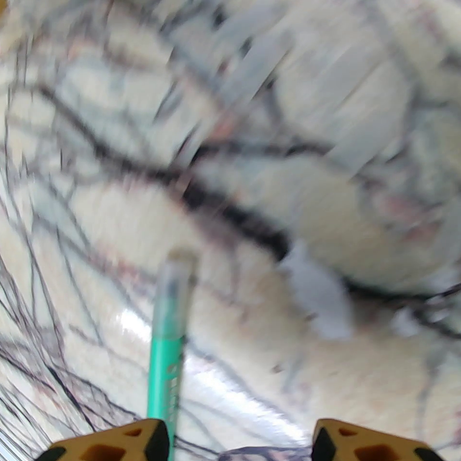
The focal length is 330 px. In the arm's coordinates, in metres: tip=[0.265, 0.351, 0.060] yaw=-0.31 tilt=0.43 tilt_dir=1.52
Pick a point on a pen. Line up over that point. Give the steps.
Pen: pixel (168, 346)
Where the gripper would land: (261, 345)
Error right in the image ≈ -0.042 m
Error up in the image ≈ 0.000 m
Image right, in the arm's axes = (cos(yaw), sin(yaw)) = (cos(-0.31), sin(-0.31)) = (0.952, -0.305)
Image up, in the arm's axes = (-sin(yaw), cos(yaw)) = (0.305, 0.952)
Move = error right × image right + error up × image up = -0.042 × (0.952, -0.305) + 0.000 × (0.305, 0.952) = (-0.040, 0.013) m
Goal = tip + move = (0.265, 0.351) + (-0.040, 0.013) = (0.225, 0.364) m
Distance to move = √((-0.040)² + 0.013²) = 0.042 m
Lined up already (within 0.02 m)? 0.042 ≥ 0.02, so no
